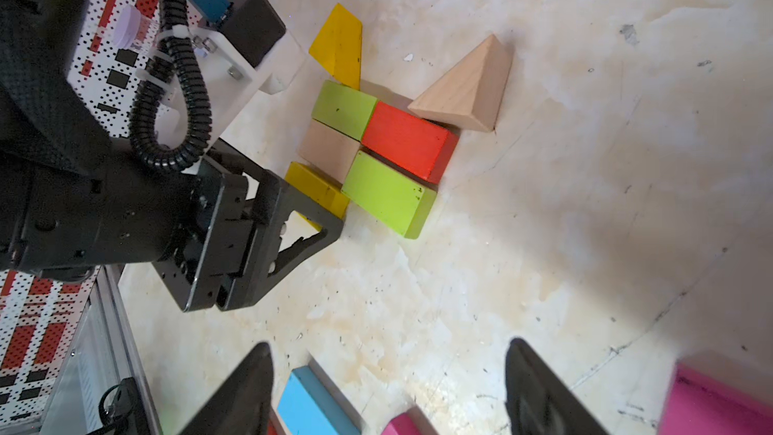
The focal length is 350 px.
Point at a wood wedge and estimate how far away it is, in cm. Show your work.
Pixel: (467, 89)
Opposite edges: (450, 68), (495, 121)
Size in the image = √((495 - 450)² + (121 - 68)²) = 70 px
True size ≈ 3.6 cm
Depth = focal length · true size / size in the image = 350 · 3.6 / 70 = 18.0 cm
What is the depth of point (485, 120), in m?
0.184
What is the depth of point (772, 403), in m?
0.115
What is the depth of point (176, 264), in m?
0.173
